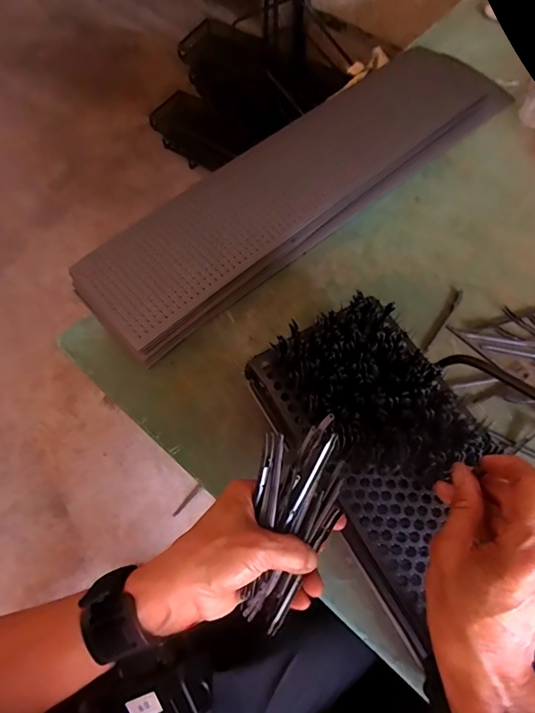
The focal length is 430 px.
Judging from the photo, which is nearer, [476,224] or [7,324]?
[476,224]

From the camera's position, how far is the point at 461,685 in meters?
0.223

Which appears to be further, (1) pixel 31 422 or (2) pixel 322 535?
(1) pixel 31 422

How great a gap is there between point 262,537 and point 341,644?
0.246m

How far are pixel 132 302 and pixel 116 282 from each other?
0.032m

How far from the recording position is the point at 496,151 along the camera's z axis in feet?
2.048

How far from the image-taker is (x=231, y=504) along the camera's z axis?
0.963 ft

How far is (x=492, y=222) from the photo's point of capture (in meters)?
0.577

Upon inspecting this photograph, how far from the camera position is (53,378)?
108.2 centimetres

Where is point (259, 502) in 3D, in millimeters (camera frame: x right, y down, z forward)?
(-5, 100, 297)

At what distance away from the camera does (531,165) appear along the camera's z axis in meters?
0.610

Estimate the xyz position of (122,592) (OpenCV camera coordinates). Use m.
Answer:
(-0.088, 0.144, 0.264)

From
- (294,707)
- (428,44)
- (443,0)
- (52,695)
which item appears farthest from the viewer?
(443,0)

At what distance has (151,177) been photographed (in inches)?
55.53

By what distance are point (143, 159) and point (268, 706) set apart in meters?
1.452

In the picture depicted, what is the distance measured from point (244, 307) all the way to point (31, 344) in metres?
0.849

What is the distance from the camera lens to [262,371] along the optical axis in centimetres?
40.1

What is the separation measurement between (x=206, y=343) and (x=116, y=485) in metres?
0.688

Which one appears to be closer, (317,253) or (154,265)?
(154,265)

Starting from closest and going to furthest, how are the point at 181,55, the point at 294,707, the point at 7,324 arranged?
the point at 294,707 → the point at 7,324 → the point at 181,55

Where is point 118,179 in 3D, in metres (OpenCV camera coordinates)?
(-0.476, -0.567, 1.392)

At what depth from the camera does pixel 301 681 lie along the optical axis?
0.420 m

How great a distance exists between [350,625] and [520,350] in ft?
1.127
